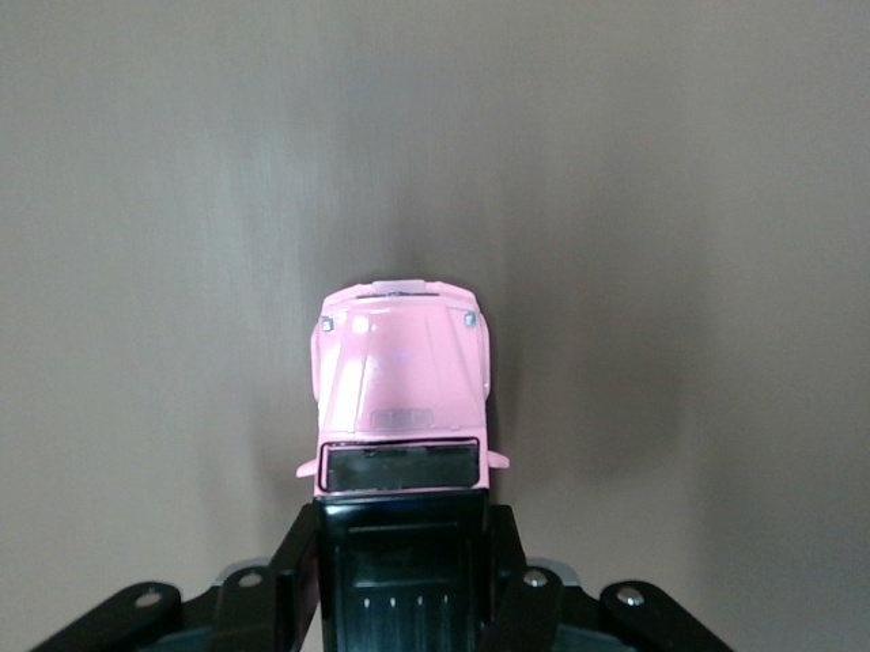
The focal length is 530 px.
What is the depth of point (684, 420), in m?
0.17
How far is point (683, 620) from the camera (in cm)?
9.9
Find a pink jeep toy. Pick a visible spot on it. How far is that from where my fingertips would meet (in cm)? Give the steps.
Where the fingertips would meet: pixel (406, 531), depth: about 16.4 cm
Pink jeep toy: pixel (400, 347), depth: about 14.1 cm
Ahead = object depth - fingertip depth = 14.1 - 16.4 = -2.3 cm
Right of the fingertips: about 0.0 cm
Down from the fingertips: about -5.8 cm
Total distance = sqrt(ahead^2 + right^2 + down^2) = sqrt((-2.3)^2 + 0.0^2 + (-5.8)^2) = 6.2 cm
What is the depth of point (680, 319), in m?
0.17
